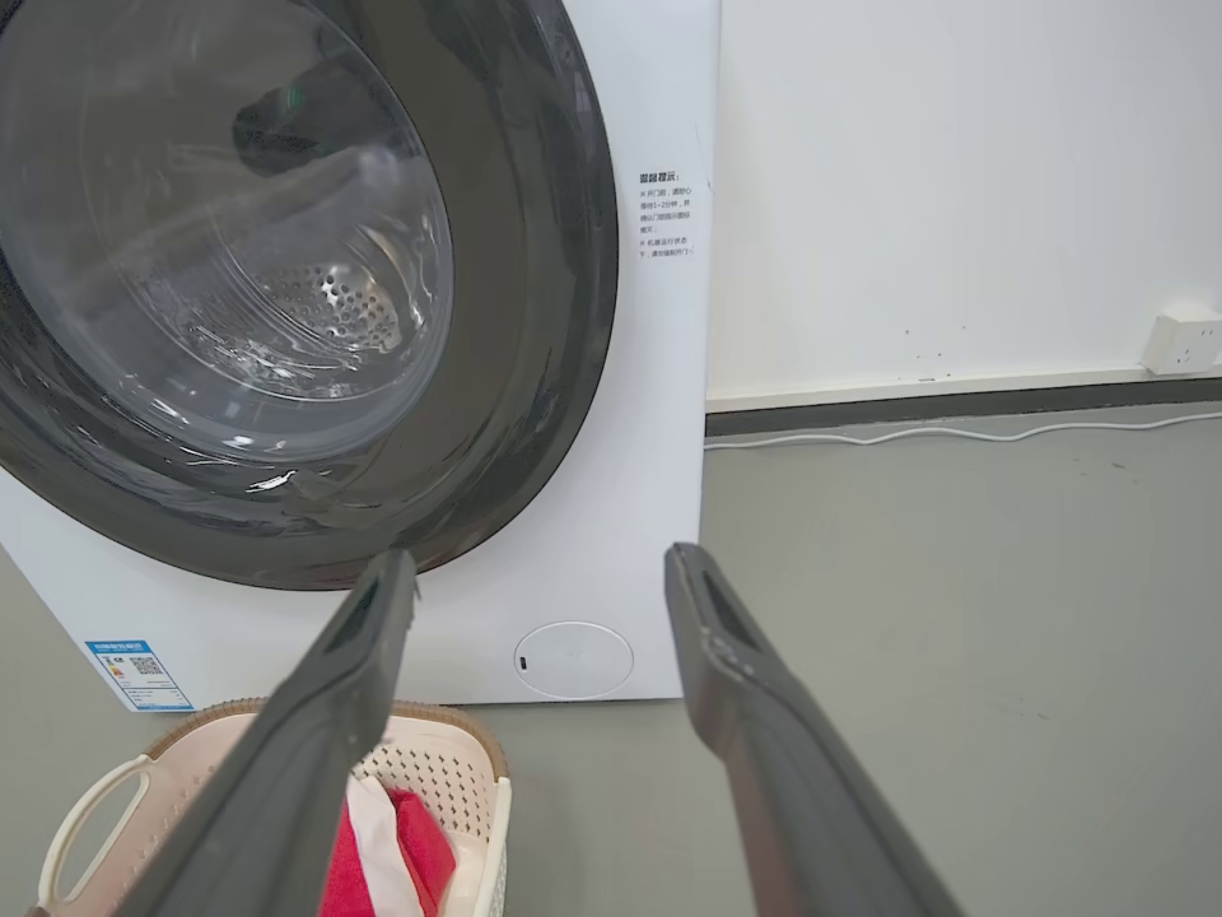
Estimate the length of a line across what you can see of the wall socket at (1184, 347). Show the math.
True span ≈ 9.5 cm
Edges: (1175, 374), (1200, 303)
Span in the image = √((1200 − 1175)² + (374 − 303)²) = 75 px
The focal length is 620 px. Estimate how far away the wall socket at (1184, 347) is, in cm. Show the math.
Distance from the camera = focal length × true span / span in the image = 620 × 9.5 / 75 = 78.5 cm
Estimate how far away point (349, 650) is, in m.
0.081
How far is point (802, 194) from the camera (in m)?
0.729
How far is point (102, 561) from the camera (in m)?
0.515
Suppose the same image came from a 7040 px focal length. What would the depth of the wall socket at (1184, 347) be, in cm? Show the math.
Distance from the camera = focal length × true span / span in the image = 7040 × 9.5 / 75 = 891.7 cm
